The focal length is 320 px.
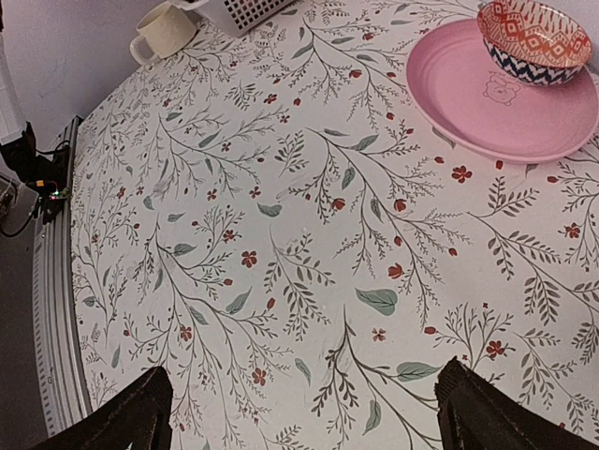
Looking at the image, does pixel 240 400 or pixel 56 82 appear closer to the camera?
pixel 240 400

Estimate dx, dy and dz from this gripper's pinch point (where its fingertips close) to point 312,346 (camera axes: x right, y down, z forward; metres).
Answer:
(0.007, 0.043, 0.141)

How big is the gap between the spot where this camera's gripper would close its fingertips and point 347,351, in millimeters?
140

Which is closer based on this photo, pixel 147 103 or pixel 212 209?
pixel 212 209

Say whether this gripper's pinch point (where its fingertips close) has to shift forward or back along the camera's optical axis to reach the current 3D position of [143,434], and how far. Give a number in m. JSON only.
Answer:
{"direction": "back", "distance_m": 0.018}

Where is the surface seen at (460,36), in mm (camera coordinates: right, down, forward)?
(176, -207, 283)

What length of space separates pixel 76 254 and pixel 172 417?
30.0cm

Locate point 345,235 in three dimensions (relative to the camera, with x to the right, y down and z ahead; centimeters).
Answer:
(3.7, 1.1, 26.0)

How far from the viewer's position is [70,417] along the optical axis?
0.29m

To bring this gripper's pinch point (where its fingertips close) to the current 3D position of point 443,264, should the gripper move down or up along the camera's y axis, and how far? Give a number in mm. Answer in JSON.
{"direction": "up", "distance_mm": 21}

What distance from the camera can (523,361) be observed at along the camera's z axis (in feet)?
0.56

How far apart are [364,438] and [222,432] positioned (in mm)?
121

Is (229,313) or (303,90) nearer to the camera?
(229,313)

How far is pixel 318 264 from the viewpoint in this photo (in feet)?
0.85

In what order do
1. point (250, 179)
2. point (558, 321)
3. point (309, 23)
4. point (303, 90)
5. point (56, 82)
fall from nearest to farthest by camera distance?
point (558, 321), point (250, 179), point (303, 90), point (309, 23), point (56, 82)

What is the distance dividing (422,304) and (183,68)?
0.52 meters

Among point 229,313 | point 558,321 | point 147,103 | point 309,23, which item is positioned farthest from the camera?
point 147,103

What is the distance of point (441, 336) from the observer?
0.665 feet

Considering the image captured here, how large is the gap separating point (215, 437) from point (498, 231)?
28.9cm

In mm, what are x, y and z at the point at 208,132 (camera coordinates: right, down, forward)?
(-117, -114, 382)

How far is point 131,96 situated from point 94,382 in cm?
50.6

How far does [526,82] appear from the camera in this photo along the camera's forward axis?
0.22 m

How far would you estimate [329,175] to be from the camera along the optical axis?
0.29 meters

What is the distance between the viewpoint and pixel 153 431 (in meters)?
0.08

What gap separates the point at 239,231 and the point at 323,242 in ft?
0.28

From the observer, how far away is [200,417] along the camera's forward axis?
0.783ft

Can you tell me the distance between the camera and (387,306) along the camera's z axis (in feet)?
0.74
